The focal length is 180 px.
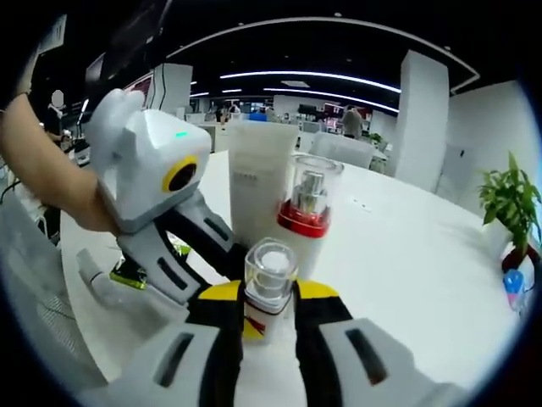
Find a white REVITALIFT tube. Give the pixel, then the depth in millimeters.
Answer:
(261, 182), 136 millimeters

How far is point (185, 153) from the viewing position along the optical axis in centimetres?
8.6

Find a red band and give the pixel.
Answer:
(303,225)

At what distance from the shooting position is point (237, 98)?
16.110 ft

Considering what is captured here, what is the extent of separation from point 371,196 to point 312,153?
0.73 meters

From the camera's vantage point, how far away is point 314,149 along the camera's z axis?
117.5cm

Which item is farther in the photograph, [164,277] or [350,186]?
[350,186]

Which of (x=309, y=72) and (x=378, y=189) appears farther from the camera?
(x=309, y=72)

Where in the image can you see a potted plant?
(512,200)

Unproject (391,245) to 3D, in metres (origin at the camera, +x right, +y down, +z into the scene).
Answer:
(0.253, 0.088, 0.297)

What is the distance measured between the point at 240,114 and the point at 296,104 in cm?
286.3

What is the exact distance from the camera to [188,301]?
9.7 cm

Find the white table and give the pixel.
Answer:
(406, 253)

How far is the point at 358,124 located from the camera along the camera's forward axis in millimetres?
3157

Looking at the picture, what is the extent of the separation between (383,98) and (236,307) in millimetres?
6049

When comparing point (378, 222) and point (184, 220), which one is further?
point (378, 222)

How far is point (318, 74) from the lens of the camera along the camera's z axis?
138.29 inches

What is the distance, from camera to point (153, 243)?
0.334 feet

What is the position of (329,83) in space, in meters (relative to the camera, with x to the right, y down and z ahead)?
(1.774, -3.498, 4.150)

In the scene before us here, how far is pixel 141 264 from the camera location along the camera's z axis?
0.09 metres

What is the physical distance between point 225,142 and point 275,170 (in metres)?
2.92
